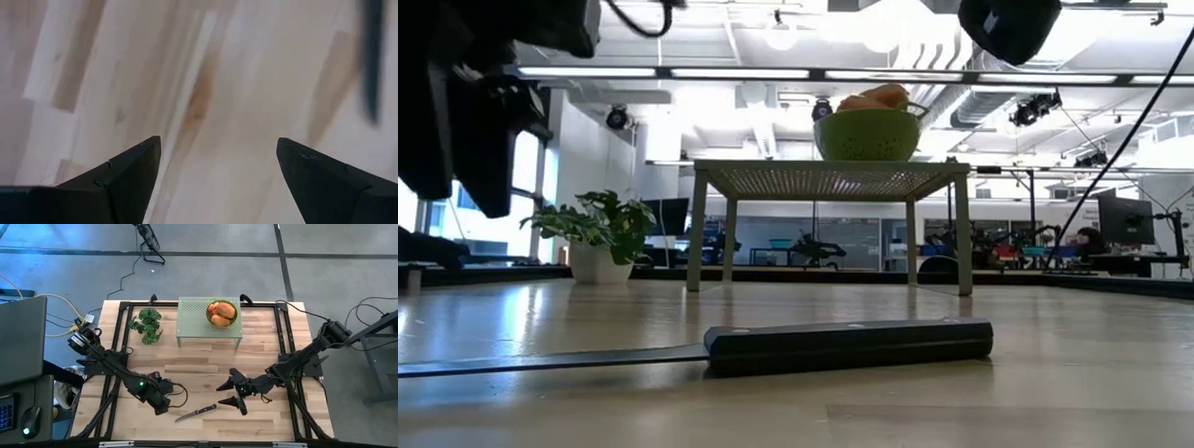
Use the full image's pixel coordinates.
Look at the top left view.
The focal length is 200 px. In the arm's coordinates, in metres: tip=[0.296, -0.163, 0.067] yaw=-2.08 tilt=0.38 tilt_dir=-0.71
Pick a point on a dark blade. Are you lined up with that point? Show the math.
Dark blade: pixel (372, 62)
Where the gripper would land: (207, 138)
Offset right in the image ≈ 0.134 m
Offset up in the image ≈ 0.062 m
Image right, in the arm's axes = (cos(yaw), sin(yaw)) = (cos(-2.08), sin(-2.08)) = (-0.487, -0.873)
Image up, in the arm's axes = (-sin(yaw), cos(yaw)) = (0.873, -0.487)
Move = offset right × image right + offset up × image up = 0.134 × (-0.487, -0.873) + 0.062 × (0.873, -0.487) = (-0.011, -0.147) m
Goal = tip + move = (0.296, -0.163) + (-0.011, -0.147) = (0.285, -0.310) m
Length of the move = √((-0.011)² + (-0.147)²) = 0.147 m
Lined up (within 0.02 m)? 0.147 ≥ 0.02, so no
